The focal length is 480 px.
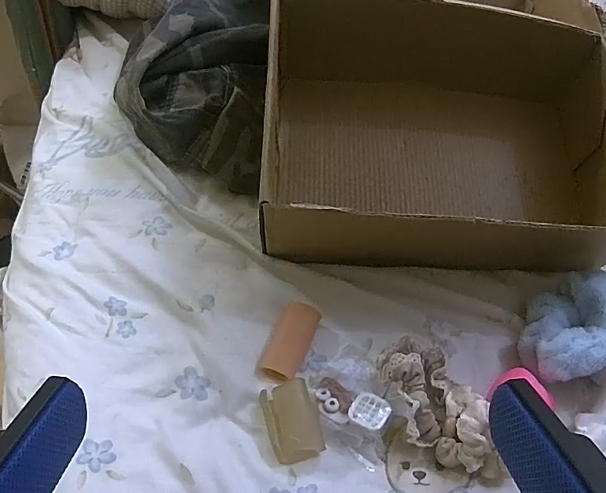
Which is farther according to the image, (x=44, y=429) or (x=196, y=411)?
(x=196, y=411)

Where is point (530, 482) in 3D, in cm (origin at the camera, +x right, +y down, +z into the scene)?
(4.8, 5.0, 8.6)

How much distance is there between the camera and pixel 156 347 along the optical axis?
0.292 m

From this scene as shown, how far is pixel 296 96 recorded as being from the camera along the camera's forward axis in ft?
1.344

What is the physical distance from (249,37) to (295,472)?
369mm

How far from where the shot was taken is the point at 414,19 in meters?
0.343

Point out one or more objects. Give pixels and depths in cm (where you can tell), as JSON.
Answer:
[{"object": "orange tube", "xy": [289, 341], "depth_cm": 29.7}, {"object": "tan clip", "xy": [289, 422], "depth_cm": 25.8}, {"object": "empty open cardboard box", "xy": [284, 144]}, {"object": "pink soft toy", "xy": [516, 374]}]

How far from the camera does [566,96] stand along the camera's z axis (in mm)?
397

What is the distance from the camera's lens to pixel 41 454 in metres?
0.083

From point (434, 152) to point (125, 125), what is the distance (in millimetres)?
284

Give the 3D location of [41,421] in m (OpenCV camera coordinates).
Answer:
(-0.054, 0.037, 0.085)

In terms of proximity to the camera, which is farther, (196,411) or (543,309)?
(543,309)

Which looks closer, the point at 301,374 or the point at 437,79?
the point at 301,374

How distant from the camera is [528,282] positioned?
1.130ft

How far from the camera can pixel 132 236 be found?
343mm

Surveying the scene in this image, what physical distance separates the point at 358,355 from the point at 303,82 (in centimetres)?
24.7

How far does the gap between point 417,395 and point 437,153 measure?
21.6cm

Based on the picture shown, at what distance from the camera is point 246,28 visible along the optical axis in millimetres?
429
